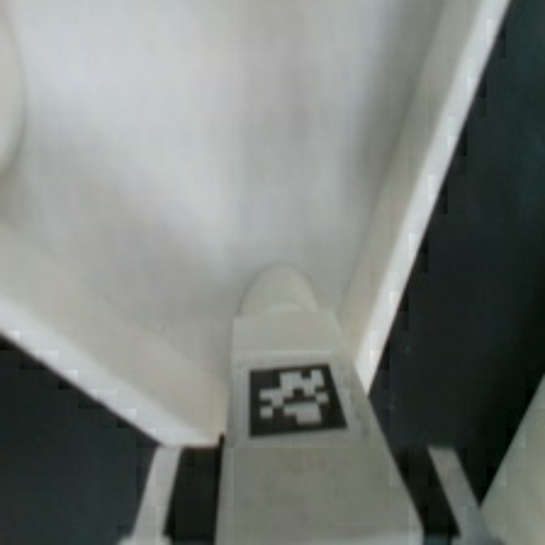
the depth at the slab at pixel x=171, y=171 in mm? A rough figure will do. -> 136 millimeters
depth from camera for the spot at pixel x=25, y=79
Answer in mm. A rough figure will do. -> 128 millimeters
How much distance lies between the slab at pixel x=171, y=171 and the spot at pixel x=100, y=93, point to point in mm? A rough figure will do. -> 27 millimeters
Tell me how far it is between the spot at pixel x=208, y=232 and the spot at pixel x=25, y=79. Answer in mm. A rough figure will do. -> 66 millimeters
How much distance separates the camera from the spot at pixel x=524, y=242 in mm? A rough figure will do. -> 153 millimeters
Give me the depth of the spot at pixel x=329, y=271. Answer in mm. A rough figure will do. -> 146 millimeters
